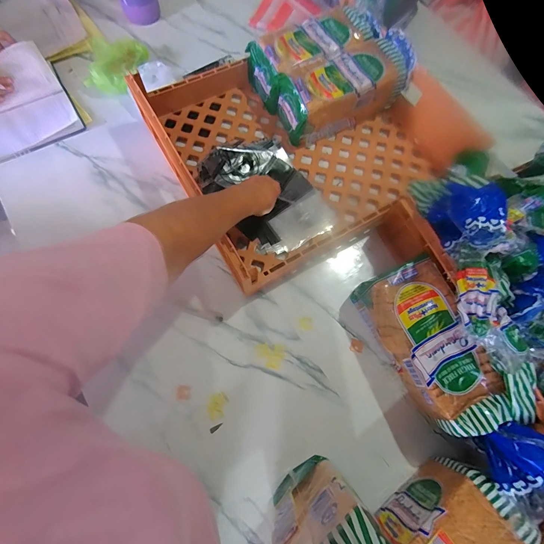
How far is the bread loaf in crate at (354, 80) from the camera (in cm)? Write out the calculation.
Opposite edges: (277, 116), (415, 58)
True size ≈ 33.7 cm
Size in the image = √((415 − 277)² + (116 − 58)²) = 150 px
Focal length ≈ 300 px
Depth = focal length × true size ÷ size in the image = 300 × 33.7 ÷ 150 = 67.4 cm
